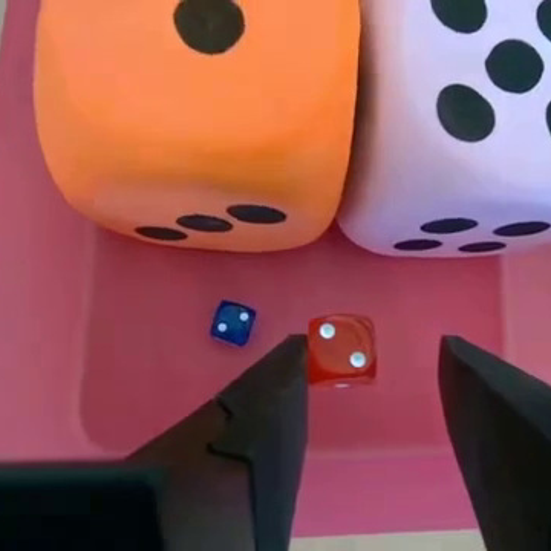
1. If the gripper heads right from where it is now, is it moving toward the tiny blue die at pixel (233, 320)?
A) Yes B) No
B) No
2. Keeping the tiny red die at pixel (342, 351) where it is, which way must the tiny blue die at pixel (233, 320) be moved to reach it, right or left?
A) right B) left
A) right
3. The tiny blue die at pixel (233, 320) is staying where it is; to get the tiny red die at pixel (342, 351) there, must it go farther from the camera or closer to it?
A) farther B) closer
A) farther
